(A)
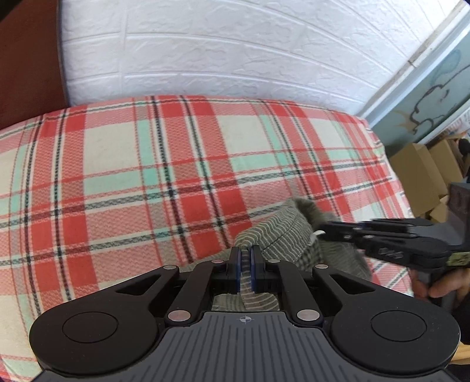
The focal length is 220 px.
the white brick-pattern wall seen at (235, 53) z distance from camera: 13 in.
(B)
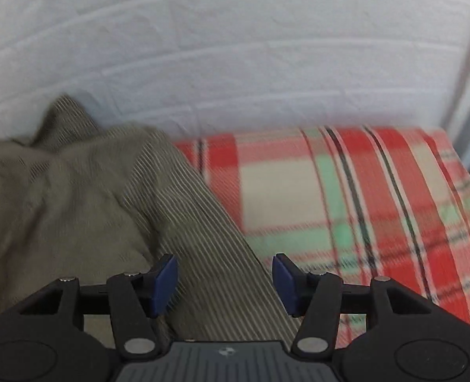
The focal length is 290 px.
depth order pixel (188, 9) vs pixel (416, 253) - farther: Pixel (188, 9).
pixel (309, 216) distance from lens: 10 in.
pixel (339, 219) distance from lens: 10 in.
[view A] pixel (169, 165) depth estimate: 11 in.
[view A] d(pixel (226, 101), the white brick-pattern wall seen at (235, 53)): 4 in.
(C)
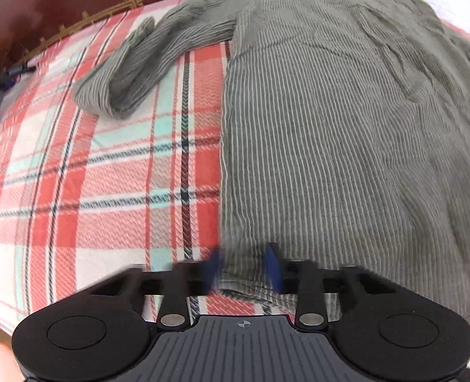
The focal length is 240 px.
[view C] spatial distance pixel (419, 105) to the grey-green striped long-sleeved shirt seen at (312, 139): 5 in.
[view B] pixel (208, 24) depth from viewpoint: 10 in.
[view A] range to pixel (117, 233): 9 in.
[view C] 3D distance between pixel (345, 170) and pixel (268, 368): 6 in.
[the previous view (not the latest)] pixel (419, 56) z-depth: 11 in.
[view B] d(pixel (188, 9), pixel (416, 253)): 12 in.
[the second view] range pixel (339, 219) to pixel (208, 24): 9 in.
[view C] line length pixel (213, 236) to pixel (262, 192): 2 in.
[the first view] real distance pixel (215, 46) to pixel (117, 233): 13 in.
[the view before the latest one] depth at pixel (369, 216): 9 in.
